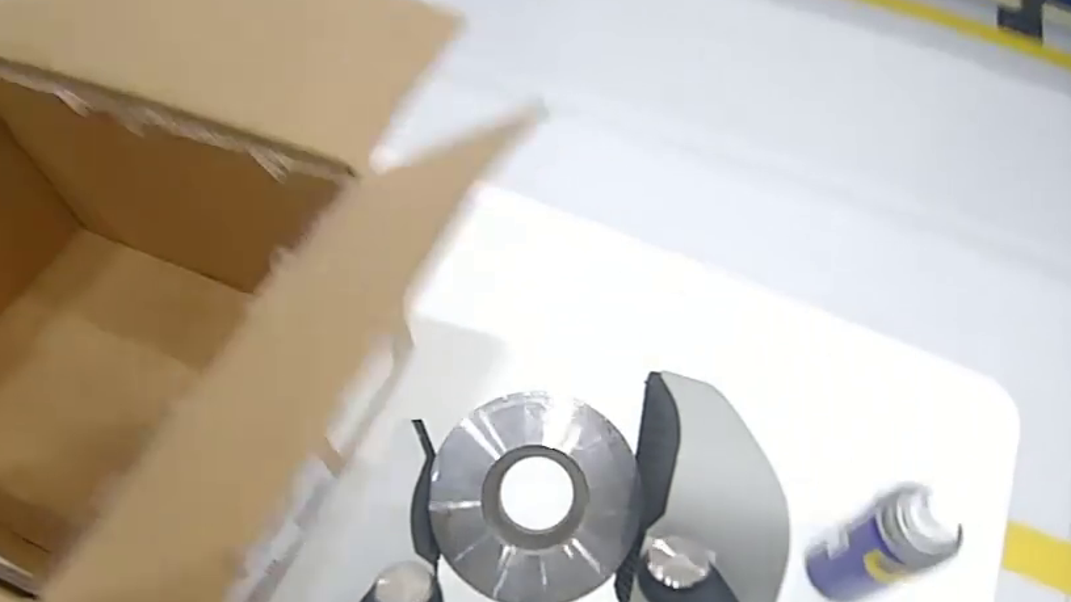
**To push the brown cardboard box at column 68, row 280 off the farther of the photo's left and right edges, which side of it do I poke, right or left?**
left

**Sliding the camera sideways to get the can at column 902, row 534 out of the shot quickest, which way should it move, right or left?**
left

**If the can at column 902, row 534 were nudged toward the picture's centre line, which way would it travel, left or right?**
left

